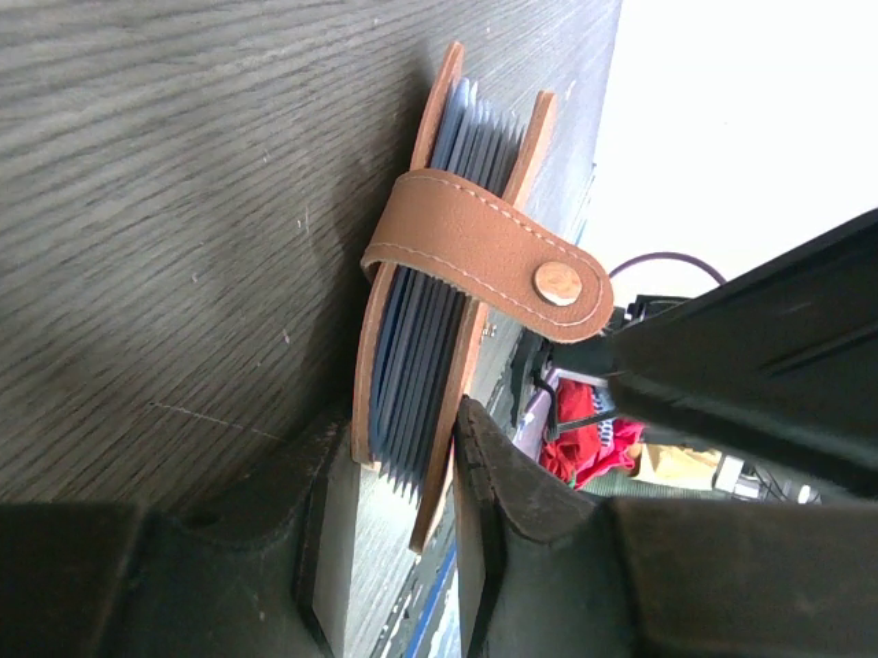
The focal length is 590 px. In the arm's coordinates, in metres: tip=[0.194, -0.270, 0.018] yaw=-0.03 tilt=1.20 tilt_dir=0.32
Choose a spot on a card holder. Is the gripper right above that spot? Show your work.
Card holder: pixel (456, 232)
Where the gripper would land: (349, 390)
Gap right in the picture: about -0.004 m
Gap up in the picture: about 0.050 m
Picture right, in the arm's axes = (cos(yaw), sin(yaw)) = (cos(-0.03), sin(-0.03)) = (1.000, -0.030)
Picture up, in the arm's axes = (-sin(yaw), cos(yaw)) = (0.030, 1.000)
Move = gap right * picture right + gap up * picture up = -0.004 * (1.000, -0.030) + 0.050 * (0.030, 1.000) = (-0.003, 0.050) m
Goal = tip + move = (0.194, -0.270) + (-0.003, 0.050) = (0.191, -0.220) m
Distance to move = sqrt((-0.003)^2 + 0.050^2) = 0.050 m
Lined up (within 0.02 m)? 0.050 >= 0.02, so no
